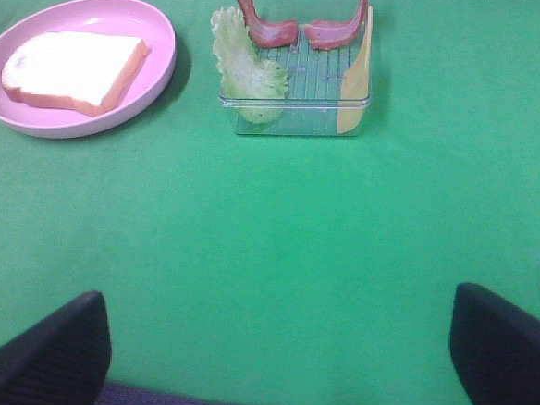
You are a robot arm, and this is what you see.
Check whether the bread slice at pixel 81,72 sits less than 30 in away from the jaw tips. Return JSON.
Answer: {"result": true}
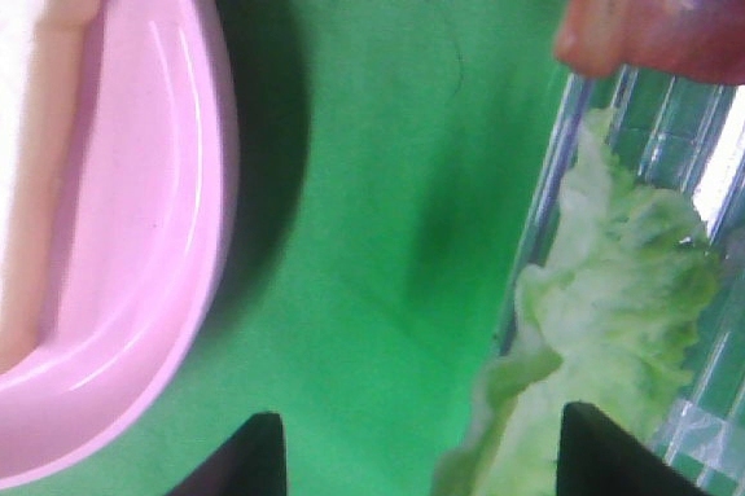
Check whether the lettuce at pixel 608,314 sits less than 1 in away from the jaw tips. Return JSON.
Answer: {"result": false}
